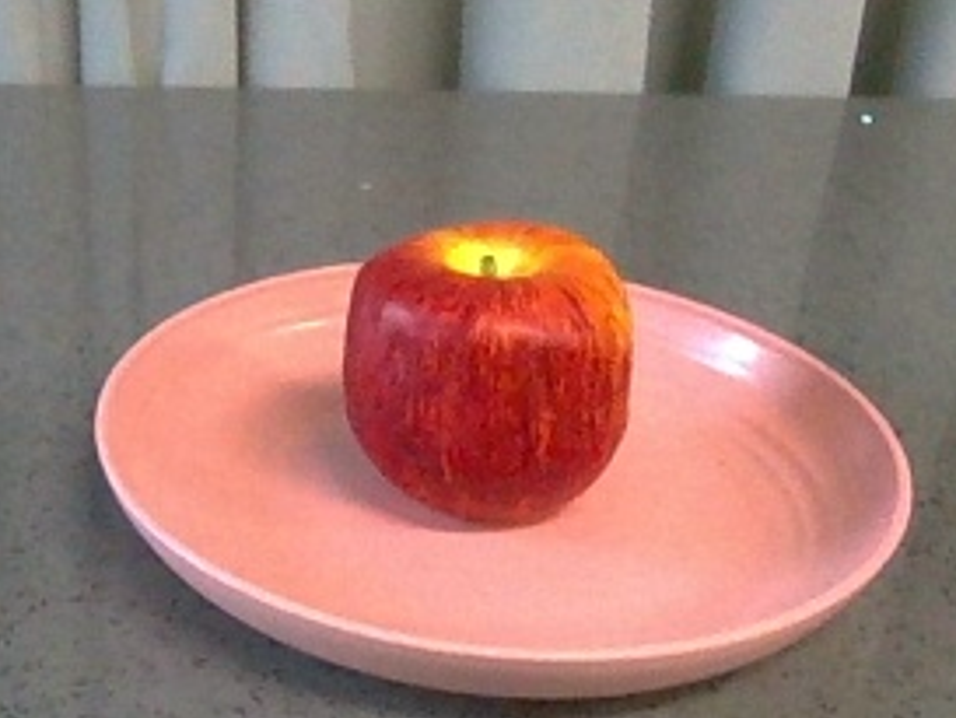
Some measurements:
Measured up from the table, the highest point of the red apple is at 7.0 cm.
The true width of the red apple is 6.6 cm.
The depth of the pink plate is 35.5 cm.
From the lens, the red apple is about 30.9 cm away.
